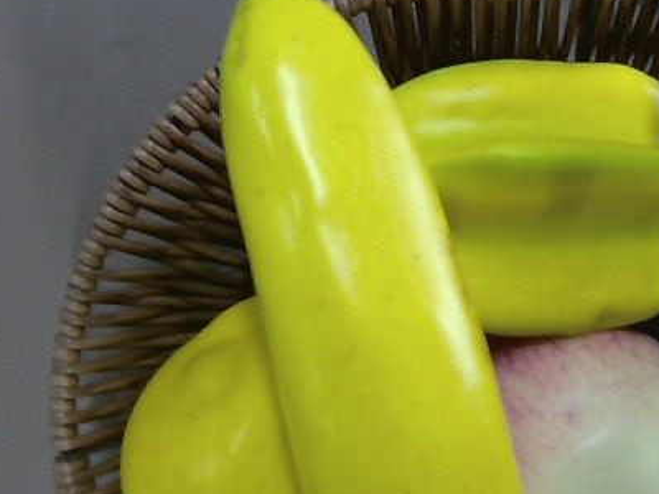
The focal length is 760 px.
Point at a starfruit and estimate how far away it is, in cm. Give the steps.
Position in the image: (572, 188)
Endpoints: (535, 63), (587, 331)
Span in pixels = sqrt((587 - 535)**2 + (331 - 63)**2) = 273 px
True span ~ 6.8 cm
Distance from the camera = focal length * true span / span in pixels = 760 * 6.8 / 273 = 18.9 cm
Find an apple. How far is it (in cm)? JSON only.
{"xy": [621, 466], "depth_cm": 16.1}
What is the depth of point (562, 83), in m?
0.192
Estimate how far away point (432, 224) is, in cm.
14.4
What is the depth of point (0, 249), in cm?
24.0
